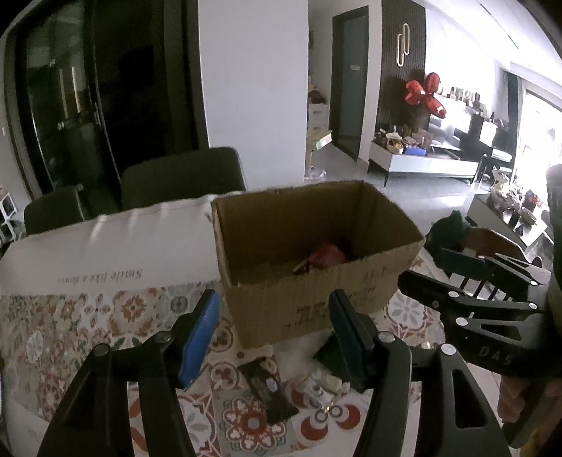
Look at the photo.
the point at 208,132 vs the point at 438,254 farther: point at 208,132
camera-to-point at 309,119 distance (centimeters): 321
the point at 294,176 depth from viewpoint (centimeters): 151
